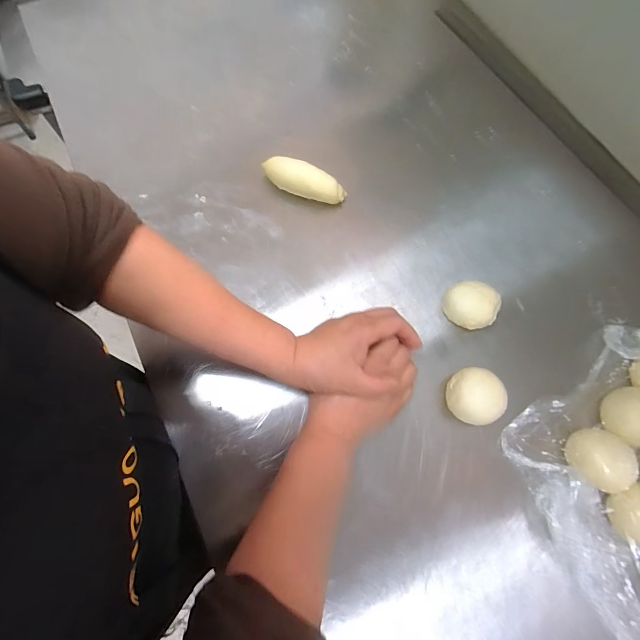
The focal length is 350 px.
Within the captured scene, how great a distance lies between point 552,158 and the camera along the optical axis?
519 millimetres

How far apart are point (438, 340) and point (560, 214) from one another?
26.0 centimetres

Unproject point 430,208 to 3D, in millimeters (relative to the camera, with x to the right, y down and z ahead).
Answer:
(149, -153, 482)

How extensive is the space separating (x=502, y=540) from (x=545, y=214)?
400 millimetres

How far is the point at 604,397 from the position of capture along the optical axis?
0.39m

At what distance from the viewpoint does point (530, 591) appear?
334 millimetres

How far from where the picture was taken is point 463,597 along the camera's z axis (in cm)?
32.8

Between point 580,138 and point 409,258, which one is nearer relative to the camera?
point 409,258

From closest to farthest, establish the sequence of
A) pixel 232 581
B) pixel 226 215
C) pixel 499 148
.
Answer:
1. pixel 232 581
2. pixel 226 215
3. pixel 499 148

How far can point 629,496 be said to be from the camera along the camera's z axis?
348mm

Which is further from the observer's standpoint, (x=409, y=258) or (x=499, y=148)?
(x=499, y=148)

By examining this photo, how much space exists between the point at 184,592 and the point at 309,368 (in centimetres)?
21.6

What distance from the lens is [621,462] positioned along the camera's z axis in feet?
1.15

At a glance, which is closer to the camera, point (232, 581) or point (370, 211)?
point (232, 581)

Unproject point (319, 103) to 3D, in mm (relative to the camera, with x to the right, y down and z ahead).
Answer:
(-2, -337, 540)

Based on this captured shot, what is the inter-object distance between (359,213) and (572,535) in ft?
1.38

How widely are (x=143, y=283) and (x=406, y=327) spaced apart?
23.8cm

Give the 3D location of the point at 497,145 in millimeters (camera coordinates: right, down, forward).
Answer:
(258, -257, 524)

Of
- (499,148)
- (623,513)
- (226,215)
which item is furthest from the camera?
(499,148)

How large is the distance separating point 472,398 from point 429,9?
681 mm

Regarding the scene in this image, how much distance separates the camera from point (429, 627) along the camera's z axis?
319 mm

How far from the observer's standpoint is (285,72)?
0.55m

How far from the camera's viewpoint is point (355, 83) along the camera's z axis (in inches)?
21.71
